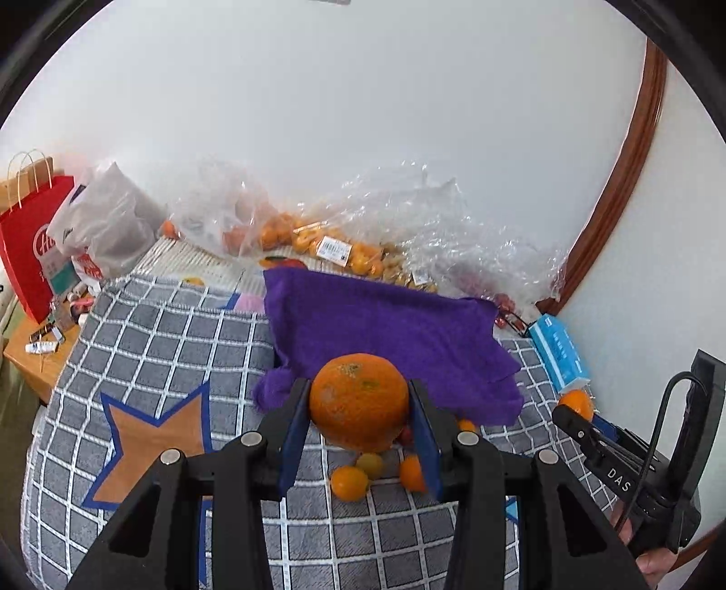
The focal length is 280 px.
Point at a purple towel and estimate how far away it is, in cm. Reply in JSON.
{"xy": [439, 341], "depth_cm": 41.4}
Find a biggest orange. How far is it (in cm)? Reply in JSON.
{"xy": [359, 394], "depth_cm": 9.6}
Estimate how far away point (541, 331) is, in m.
0.477
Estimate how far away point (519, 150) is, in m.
0.437
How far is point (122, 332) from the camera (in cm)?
24.5
